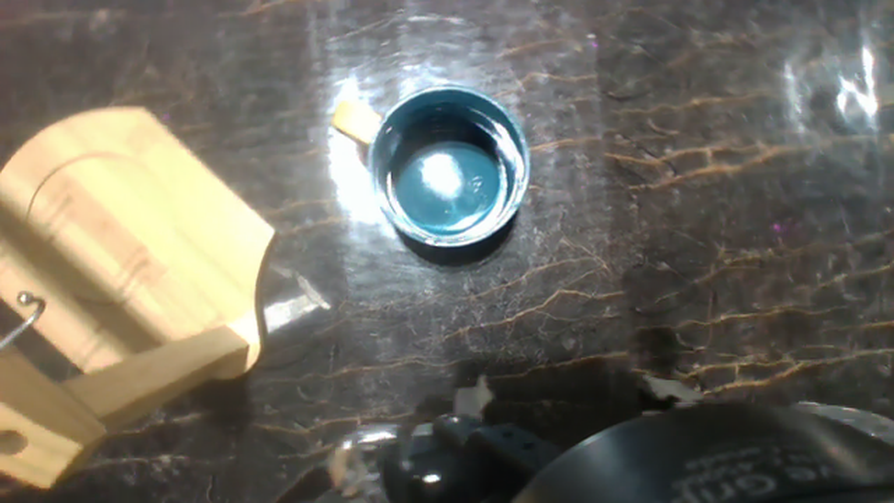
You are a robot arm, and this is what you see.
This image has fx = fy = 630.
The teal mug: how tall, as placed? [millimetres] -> 94mm.
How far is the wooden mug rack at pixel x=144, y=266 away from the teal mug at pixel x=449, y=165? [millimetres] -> 208mm.
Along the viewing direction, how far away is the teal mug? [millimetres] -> 423mm.
